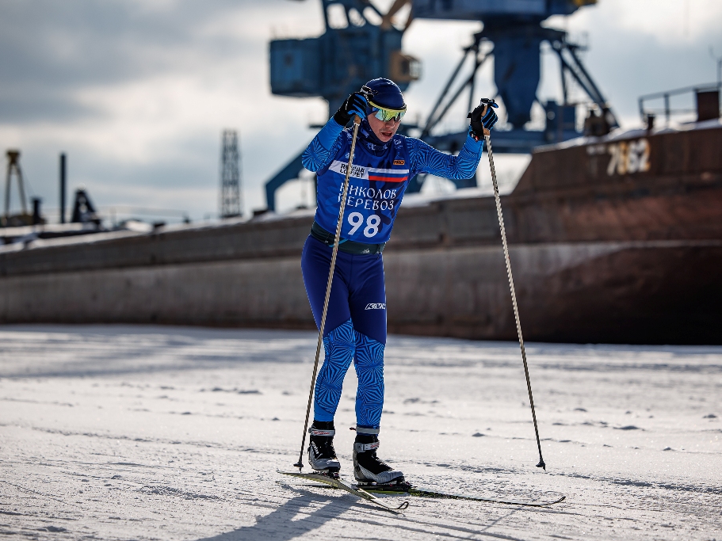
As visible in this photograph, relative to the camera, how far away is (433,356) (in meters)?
11.7

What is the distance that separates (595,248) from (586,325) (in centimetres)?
122

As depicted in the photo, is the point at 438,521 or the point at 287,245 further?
the point at 287,245

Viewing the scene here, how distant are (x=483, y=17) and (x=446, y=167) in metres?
33.2

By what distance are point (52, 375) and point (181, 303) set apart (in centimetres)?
1193

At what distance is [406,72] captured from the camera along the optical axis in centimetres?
4186

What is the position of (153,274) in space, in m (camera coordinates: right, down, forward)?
(-5.36, 0.10, 22.88)

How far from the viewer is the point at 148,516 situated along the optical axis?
3510 mm

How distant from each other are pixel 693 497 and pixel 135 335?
49.8ft

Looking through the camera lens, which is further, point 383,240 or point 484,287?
point 484,287

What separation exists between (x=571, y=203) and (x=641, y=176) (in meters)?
1.28

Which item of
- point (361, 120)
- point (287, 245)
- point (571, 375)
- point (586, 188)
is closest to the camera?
point (361, 120)

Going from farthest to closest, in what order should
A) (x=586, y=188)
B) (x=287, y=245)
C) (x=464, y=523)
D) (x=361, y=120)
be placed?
(x=287, y=245)
(x=586, y=188)
(x=361, y=120)
(x=464, y=523)

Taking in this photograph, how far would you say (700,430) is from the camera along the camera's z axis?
224 inches

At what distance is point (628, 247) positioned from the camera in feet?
44.6

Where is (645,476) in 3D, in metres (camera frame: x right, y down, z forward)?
(1.40, 1.01, 4.32)

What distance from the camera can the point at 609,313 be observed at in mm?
13629

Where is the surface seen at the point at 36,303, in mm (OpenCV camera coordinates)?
(-9846, 1009, 26891)

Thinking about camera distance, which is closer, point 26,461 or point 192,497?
point 192,497

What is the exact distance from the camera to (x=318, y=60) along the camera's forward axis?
41614 mm

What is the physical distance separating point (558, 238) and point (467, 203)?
1.82 meters

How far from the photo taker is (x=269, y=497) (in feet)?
13.0

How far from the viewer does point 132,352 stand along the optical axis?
13.4 meters
